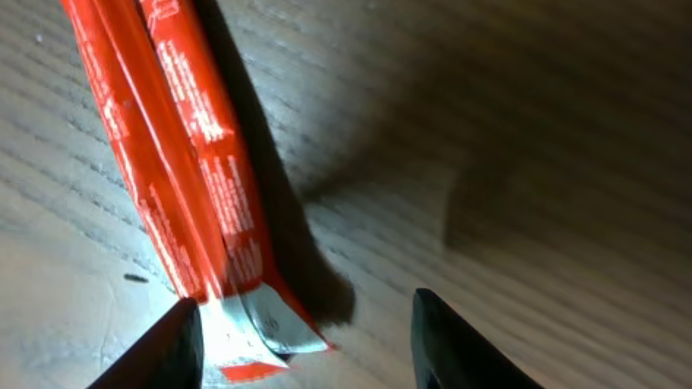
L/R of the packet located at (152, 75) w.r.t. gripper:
Left.
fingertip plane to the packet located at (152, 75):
1.1 in.
